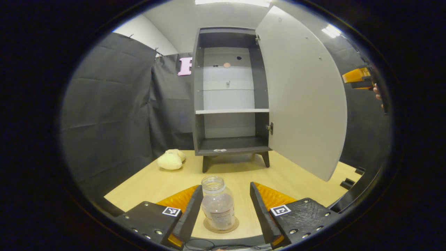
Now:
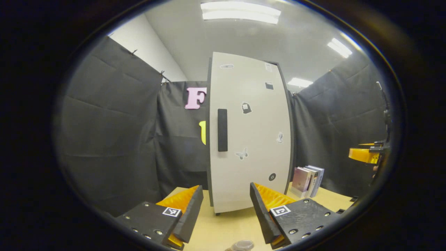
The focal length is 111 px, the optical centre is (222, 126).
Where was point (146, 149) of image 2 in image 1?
[140, 114]
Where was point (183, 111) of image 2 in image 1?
[176, 77]
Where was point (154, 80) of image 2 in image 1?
[149, 56]
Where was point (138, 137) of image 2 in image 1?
[133, 103]
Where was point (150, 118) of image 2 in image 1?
[144, 86]
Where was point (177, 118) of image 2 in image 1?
[170, 84]
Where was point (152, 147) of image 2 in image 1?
[146, 112]
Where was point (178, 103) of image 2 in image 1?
[171, 71]
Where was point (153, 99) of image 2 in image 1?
[148, 71]
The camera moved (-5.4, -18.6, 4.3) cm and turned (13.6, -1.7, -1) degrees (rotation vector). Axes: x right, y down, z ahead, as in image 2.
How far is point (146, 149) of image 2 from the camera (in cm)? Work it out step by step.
Match in image 1: (140, 114)
Lens distortion: too large to triangulate
Depth by eye ≈ 88.4 cm
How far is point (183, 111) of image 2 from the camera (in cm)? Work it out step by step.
Match in image 1: (176, 77)
Lens distortion: too large to triangulate
Depth by eye ≈ 123.5 cm
